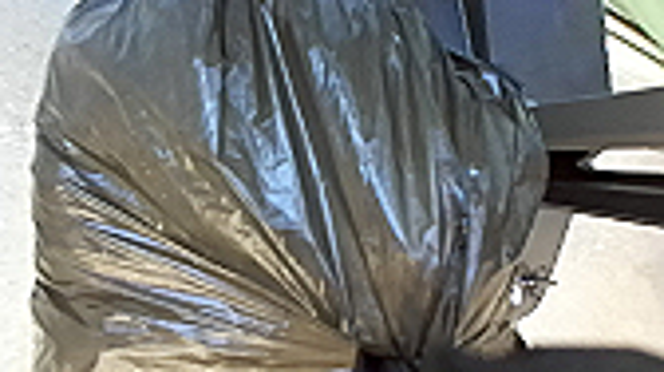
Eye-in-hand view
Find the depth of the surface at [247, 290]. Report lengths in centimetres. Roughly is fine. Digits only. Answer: 13
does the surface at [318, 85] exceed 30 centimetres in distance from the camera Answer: No.
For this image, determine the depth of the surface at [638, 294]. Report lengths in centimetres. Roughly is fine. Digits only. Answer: 117
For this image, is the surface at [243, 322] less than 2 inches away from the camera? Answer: No.
